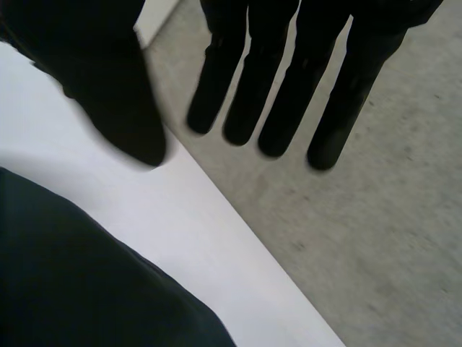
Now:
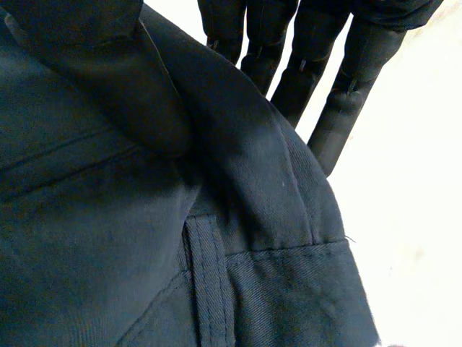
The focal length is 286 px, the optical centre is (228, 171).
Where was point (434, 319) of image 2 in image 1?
out of view
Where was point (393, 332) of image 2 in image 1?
out of view
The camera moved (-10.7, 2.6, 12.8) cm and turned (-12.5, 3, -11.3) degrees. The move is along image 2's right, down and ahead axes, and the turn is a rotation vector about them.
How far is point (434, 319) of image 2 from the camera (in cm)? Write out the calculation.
Same point in image 1: out of view, so can't triangulate
Depth ≈ 56.0 cm
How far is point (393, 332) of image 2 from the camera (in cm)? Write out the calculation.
Same point in image 1: out of view, so can't triangulate
Depth ≈ 59.2 cm
